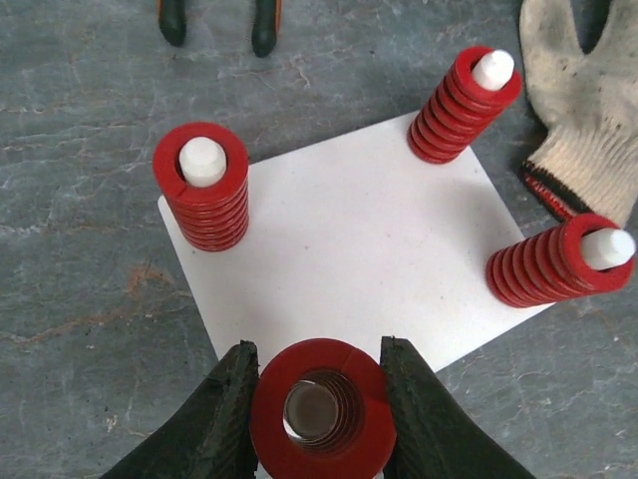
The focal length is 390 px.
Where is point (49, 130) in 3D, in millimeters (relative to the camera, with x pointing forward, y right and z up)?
(183, -138, 57)

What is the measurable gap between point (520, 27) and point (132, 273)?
286 millimetres

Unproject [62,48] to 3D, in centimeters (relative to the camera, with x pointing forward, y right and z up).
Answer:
(19.6, -14.2, 10.3)

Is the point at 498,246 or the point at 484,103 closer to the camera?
the point at 484,103

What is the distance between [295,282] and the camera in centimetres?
17.1

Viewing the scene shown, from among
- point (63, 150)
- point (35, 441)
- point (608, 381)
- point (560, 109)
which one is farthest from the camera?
point (560, 109)

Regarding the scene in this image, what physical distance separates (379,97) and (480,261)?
11.1 centimetres

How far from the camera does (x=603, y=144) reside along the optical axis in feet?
0.723

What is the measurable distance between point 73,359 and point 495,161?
237 millimetres

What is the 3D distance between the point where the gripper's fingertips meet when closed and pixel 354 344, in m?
0.076

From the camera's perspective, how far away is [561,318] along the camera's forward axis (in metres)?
0.212

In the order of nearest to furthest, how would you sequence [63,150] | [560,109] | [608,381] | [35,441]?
[35,441] → [63,150] → [608,381] → [560,109]

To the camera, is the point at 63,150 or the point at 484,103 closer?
the point at 484,103

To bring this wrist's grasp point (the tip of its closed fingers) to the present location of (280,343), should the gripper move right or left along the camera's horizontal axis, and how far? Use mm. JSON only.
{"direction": "left", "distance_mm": 24}

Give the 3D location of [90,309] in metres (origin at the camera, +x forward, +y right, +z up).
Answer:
(0.165, -0.106, -0.026)

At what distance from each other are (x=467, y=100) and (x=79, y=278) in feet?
0.591

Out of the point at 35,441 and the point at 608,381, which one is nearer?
the point at 35,441

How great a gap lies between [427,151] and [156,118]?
138 mm

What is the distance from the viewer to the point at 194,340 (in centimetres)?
17.0

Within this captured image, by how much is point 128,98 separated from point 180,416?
18.6 cm

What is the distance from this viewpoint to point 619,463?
19.5 cm

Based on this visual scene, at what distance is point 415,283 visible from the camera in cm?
18.3

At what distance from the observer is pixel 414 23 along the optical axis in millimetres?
252

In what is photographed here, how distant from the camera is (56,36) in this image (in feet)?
0.647

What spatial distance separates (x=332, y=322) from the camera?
17.0 centimetres

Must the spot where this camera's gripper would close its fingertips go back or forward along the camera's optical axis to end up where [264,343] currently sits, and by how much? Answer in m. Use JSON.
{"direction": "forward", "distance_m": 0.066}

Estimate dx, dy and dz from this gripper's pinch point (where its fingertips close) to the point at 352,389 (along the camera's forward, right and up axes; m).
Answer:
(-0.005, 0.003, 0.001)
